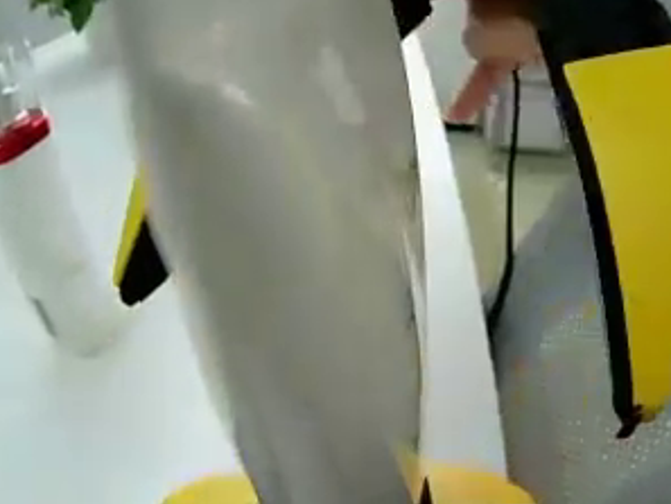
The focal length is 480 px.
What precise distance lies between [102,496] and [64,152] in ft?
1.362

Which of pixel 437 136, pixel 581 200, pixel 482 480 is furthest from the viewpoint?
pixel 437 136

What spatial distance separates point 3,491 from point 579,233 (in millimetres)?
313

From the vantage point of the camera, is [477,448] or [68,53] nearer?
[477,448]

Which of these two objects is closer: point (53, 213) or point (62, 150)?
point (53, 213)

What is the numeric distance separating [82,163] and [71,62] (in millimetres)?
654

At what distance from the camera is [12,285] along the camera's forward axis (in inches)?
11.08

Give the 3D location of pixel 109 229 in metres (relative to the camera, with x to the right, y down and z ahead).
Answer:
(-0.171, -0.018, 0.333)

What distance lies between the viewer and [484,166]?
1904 millimetres

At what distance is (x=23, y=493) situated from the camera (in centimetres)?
16.4

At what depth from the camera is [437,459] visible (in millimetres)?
186

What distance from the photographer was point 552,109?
6.037 feet

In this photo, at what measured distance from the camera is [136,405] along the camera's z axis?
21.0cm

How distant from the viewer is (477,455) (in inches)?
7.34

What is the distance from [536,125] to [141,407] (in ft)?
6.667

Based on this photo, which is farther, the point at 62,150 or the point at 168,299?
the point at 62,150

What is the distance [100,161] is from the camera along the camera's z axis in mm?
434

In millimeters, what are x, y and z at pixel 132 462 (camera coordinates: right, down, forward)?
(-91, 93, 184)

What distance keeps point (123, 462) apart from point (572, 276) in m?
0.236

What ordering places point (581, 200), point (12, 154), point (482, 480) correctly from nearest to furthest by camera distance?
point (482, 480), point (12, 154), point (581, 200)

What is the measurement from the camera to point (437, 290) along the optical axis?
27.3 centimetres

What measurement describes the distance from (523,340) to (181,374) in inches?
6.98

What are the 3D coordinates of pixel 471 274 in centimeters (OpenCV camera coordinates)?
(8.3, 1.4, 28.4)
